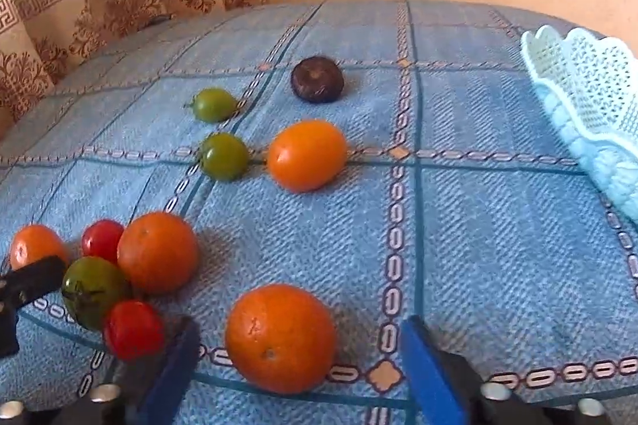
With the gripper opened to 100 mm, will the oval orange fruit located at (307, 155) fit between the fingers? Yes
Guess how far the checked tablecloth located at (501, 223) is from the lens. Report lengths in mm. Leave out the unit. 152
farther from camera: the dark fruit located at (316, 79) or the oval orange fruit located at (307, 155)? dark fruit
